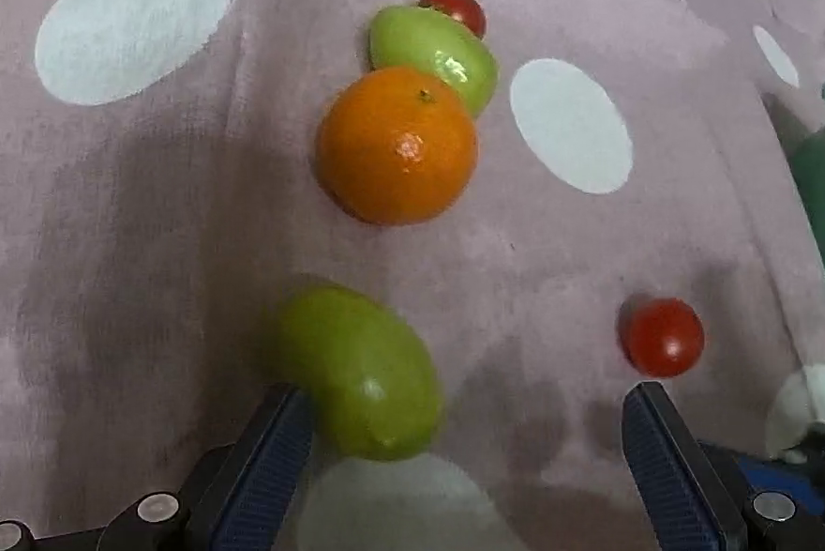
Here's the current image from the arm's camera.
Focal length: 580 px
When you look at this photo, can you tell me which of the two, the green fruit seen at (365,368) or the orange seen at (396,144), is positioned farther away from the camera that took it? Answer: orange
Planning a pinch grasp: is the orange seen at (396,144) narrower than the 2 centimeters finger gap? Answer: no
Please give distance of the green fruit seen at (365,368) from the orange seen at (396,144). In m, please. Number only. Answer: 0.058
